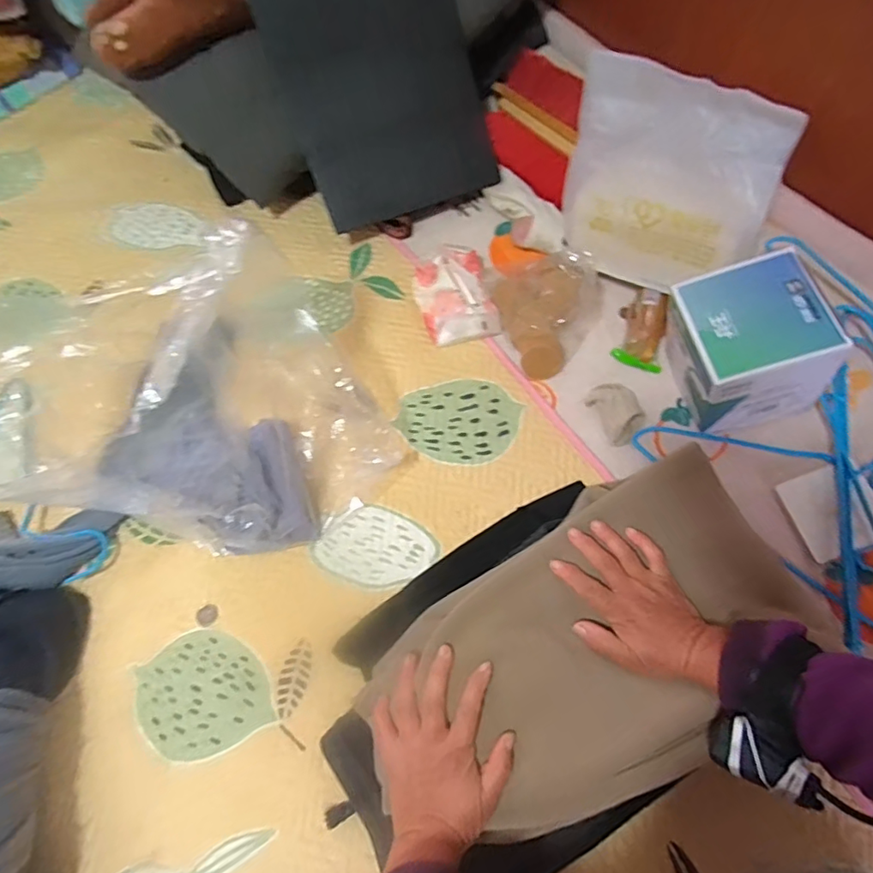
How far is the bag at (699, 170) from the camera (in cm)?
60.0
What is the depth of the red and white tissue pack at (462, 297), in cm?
69.7
